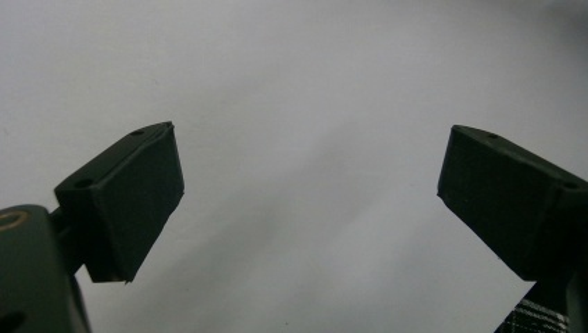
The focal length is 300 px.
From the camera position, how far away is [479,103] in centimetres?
19.9

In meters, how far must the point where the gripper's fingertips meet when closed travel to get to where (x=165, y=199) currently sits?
0.05

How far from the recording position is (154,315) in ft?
0.41

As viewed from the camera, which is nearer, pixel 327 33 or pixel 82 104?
pixel 82 104

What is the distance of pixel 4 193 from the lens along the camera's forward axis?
13.9cm

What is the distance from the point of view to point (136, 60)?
0.18 meters

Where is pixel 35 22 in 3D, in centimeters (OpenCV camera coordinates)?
(-15.6, -8.7, 18.1)

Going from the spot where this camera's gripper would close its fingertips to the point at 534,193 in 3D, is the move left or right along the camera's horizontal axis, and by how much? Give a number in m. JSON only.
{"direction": "right", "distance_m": 0.048}

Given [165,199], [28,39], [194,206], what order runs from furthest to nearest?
[28,39] > [194,206] > [165,199]

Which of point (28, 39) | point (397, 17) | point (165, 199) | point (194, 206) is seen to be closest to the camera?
point (165, 199)

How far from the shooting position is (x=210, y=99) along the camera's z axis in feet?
0.57

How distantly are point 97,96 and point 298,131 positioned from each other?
11.3 centimetres

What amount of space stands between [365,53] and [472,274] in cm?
14.8

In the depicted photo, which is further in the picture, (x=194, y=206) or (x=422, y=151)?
(x=422, y=151)

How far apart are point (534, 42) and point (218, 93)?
24.4 centimetres

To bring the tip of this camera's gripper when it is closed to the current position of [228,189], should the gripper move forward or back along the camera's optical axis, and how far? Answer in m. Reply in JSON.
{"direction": "forward", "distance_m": 0.046}

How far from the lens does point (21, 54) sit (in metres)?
0.17

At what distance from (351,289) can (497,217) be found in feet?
0.27

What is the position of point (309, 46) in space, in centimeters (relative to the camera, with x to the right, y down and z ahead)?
(1.0, -8.0, 20.0)

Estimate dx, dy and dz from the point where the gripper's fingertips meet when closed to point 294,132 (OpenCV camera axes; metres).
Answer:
(-0.004, -0.015, 0.064)

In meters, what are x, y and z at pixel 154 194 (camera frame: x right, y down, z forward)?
(-0.039, 0.008, 0.083)

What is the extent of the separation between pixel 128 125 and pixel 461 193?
0.522 ft

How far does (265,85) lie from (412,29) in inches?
4.80

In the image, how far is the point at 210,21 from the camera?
198 millimetres

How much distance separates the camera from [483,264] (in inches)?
6.10

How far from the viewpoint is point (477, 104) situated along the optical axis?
19.9 centimetres
